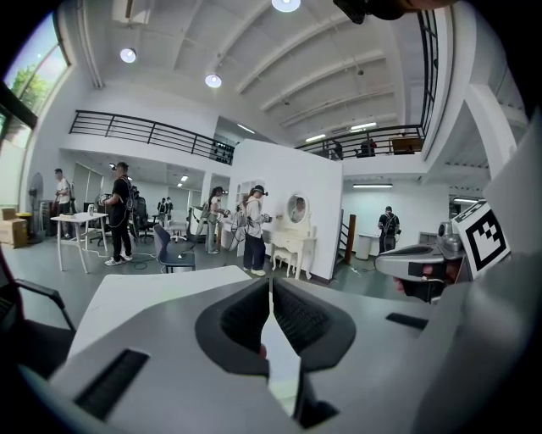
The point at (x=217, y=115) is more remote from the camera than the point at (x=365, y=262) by 4 feet.
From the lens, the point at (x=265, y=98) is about 16 feet away.
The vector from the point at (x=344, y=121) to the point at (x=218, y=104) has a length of 20 feet.
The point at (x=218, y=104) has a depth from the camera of 14 feet.
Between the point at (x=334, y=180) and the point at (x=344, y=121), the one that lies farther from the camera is the point at (x=344, y=121).
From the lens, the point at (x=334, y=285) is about 6 feet away.
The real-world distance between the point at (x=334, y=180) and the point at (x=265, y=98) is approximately 20 feet.
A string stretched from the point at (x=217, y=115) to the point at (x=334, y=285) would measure 22 feet.
